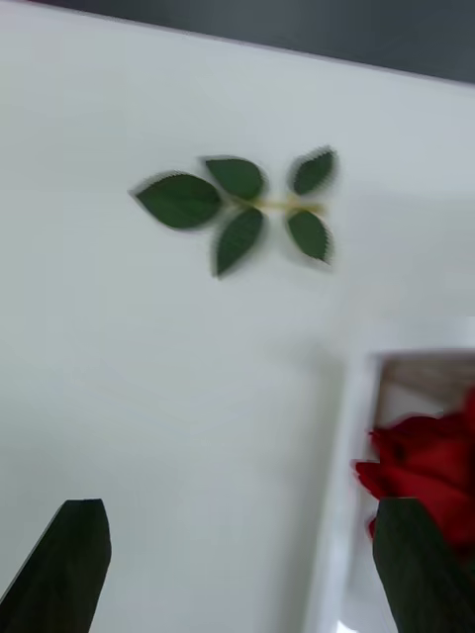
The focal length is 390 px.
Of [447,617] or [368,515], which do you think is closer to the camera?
[447,617]

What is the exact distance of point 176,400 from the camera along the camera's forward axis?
11.58 inches

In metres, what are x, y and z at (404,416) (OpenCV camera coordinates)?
(0.121, 0.070, 0.272)

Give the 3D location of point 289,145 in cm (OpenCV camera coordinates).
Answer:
(4.4, -13.2, 29.8)

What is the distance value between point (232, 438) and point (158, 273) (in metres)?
0.137

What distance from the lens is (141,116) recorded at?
0.315 metres

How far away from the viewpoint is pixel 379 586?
266mm

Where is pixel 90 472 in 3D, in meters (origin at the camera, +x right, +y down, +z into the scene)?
(-0.109, 0.119, 0.298)

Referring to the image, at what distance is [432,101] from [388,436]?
24.6cm

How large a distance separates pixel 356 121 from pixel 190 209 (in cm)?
14.3

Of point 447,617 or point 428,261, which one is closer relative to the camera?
point 447,617

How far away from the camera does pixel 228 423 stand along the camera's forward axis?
288mm

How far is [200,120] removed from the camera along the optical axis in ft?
1.012

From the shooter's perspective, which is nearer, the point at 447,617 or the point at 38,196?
the point at 447,617

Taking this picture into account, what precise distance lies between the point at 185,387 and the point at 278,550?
13.5 cm

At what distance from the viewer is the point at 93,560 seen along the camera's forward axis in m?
0.095

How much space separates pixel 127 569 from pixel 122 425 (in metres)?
0.107

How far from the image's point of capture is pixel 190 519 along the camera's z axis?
0.286m

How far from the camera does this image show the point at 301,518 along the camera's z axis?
0.277 metres

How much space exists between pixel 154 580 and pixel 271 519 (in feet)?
0.326

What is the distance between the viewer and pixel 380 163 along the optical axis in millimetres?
288
